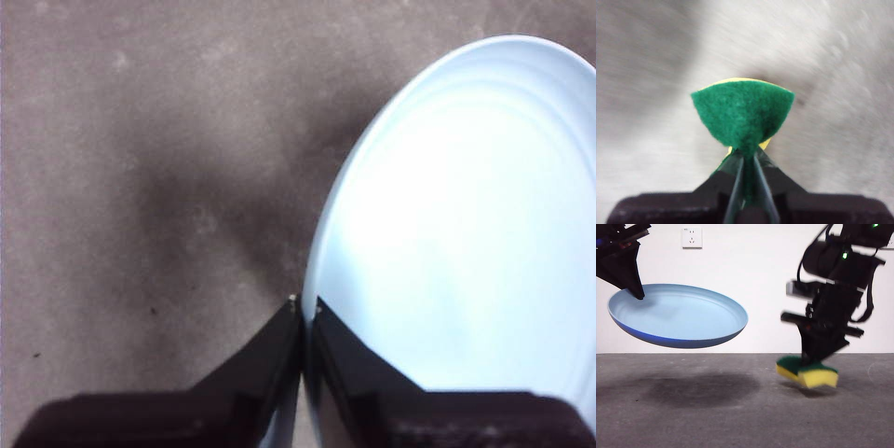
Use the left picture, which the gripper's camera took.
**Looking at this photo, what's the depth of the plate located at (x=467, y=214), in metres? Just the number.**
0.18

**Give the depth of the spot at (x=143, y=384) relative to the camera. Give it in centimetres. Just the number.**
27

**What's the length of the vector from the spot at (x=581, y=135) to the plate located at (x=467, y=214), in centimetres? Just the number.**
7

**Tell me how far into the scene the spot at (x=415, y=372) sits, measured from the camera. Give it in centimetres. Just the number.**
17

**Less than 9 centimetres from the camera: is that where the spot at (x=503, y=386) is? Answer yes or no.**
No.

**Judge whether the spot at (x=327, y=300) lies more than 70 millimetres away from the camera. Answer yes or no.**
Yes.

